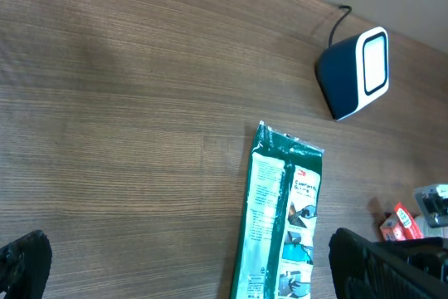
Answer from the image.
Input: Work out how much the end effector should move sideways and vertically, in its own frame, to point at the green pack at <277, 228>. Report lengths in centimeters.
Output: It's 11.9 centimeters right and 18.4 centimeters down.
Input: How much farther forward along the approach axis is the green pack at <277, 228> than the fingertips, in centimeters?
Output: About 21.0 centimeters.
